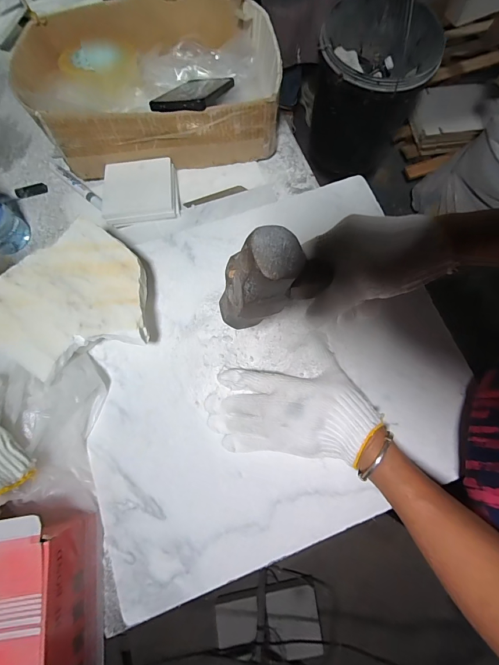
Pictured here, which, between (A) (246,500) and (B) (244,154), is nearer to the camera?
(A) (246,500)

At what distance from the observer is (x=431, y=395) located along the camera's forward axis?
1.276 ft

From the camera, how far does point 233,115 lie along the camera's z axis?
17.43 inches

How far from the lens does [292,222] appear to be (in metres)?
0.461

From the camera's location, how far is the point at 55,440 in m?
0.367

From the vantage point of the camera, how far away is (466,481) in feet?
1.086

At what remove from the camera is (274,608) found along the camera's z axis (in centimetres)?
96.0

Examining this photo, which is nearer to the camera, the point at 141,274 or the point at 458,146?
the point at 141,274

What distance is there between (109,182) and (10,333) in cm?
26.1

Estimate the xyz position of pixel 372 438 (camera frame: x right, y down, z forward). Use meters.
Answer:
(0.125, 0.107, 0.327)

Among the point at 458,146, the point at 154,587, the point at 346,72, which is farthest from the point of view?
the point at 458,146

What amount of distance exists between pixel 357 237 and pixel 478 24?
7.281 feet

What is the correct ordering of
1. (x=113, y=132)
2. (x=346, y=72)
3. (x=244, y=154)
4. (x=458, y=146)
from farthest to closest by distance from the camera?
(x=458, y=146)
(x=346, y=72)
(x=244, y=154)
(x=113, y=132)

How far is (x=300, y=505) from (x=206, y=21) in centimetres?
72.1

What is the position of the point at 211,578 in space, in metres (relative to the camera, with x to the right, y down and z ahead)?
(-0.038, 0.256, 0.350)

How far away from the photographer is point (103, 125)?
44.2cm

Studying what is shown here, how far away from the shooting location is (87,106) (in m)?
0.448

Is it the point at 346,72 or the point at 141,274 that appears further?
the point at 346,72

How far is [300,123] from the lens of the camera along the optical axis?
1542 millimetres

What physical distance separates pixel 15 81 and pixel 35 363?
0.414m

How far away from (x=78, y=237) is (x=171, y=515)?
337mm

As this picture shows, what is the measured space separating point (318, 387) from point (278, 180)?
0.361 meters

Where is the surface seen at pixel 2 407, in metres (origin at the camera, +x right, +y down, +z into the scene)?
(-0.254, 0.077, 0.354)
